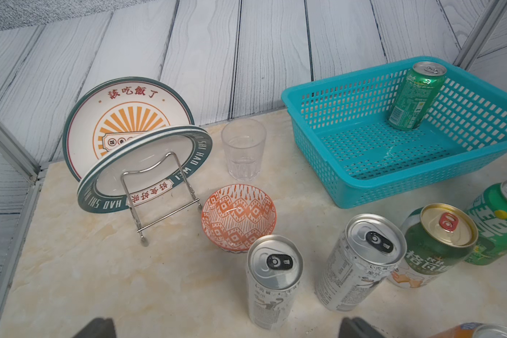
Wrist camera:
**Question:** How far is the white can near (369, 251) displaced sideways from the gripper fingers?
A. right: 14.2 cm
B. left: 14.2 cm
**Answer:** A. right: 14.2 cm

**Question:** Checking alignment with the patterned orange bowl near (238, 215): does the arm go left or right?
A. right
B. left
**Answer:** A. right

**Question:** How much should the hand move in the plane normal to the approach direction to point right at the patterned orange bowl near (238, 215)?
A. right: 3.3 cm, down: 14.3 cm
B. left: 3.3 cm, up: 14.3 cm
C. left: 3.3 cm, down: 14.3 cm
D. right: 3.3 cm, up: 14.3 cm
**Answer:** A. right: 3.3 cm, down: 14.3 cm

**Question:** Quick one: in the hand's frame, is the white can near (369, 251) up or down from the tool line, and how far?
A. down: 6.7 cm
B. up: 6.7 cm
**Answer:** A. down: 6.7 cm

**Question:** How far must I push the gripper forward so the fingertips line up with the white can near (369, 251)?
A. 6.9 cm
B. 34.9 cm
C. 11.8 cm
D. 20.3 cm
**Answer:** C. 11.8 cm

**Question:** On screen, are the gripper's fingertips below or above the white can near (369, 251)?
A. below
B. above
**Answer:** A. below

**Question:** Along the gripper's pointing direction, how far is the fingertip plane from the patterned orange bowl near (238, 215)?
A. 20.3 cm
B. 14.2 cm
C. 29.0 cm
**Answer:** C. 29.0 cm

